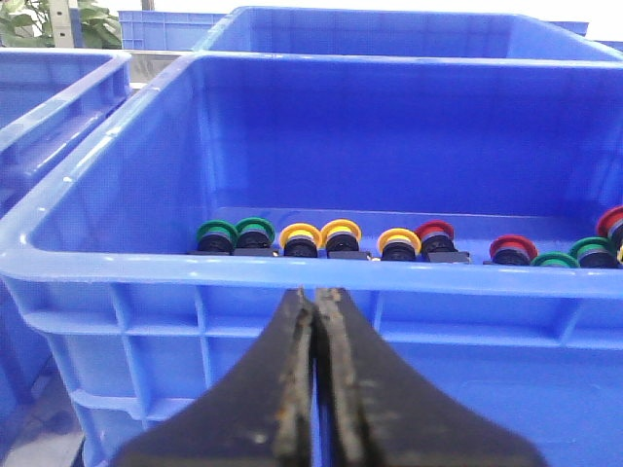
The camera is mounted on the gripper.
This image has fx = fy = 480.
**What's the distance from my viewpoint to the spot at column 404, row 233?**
Its depth is about 42.2 centimeters.

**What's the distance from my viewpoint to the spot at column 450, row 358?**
Its depth is about 18.8 centimeters.

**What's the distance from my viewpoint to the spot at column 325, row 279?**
Its depth is about 16.4 centimeters.

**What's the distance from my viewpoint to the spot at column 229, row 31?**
Its depth is about 59.2 centimeters.

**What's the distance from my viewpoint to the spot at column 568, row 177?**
Its depth is about 48.4 centimeters.

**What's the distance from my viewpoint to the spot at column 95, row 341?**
Its depth is about 18.6 centimeters.

